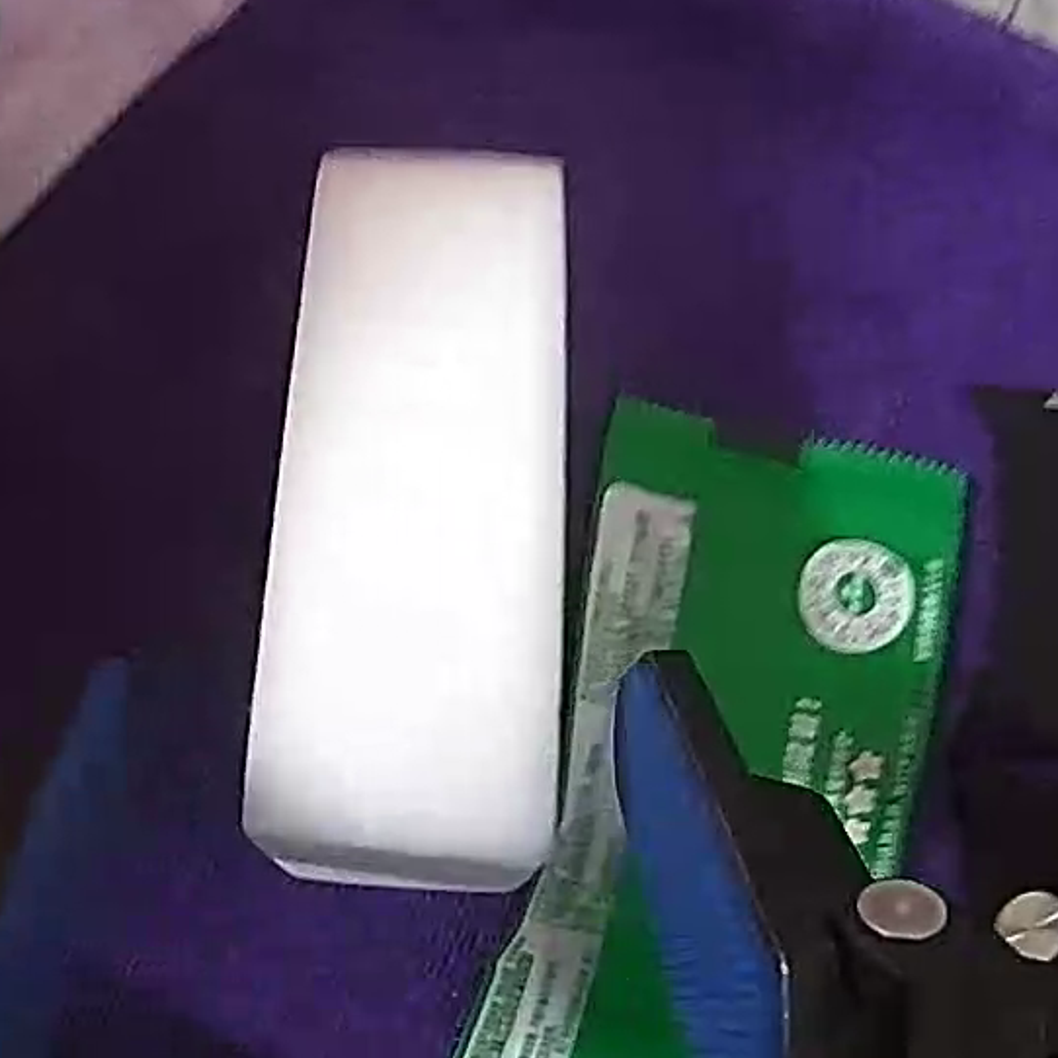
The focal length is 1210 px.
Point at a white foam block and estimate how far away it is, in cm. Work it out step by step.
Location: (416, 526)
Edge pixels: (273, 509), (567, 529)
Apparent size = sqrt((567 - 273)**2 + (529 - 509)**2) = 295 px
True size ~ 3.0 cm
Distance = focal length * true size / apparent size = 1210 * 3.0 / 295 = 12.3 cm
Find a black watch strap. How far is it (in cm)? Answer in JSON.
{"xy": [1055, 586], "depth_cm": 15.5}
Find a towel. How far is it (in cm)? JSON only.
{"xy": [738, 135], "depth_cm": 19.3}
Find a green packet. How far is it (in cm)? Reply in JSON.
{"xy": [803, 506], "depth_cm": 16.5}
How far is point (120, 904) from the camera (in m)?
0.150
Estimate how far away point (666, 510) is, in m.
0.167
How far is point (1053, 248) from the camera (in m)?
0.172
